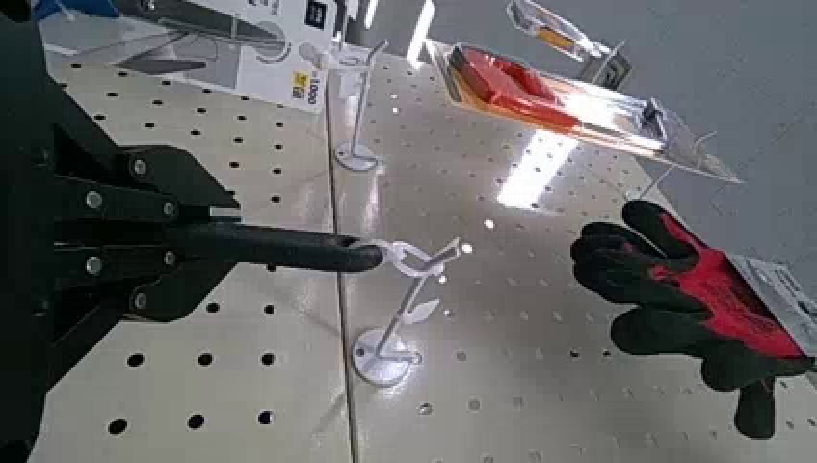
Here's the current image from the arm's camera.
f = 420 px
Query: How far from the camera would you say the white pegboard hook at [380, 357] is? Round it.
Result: Approx. 0.23m
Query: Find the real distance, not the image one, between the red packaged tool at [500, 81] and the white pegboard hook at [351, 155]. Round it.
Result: Approx. 0.13m
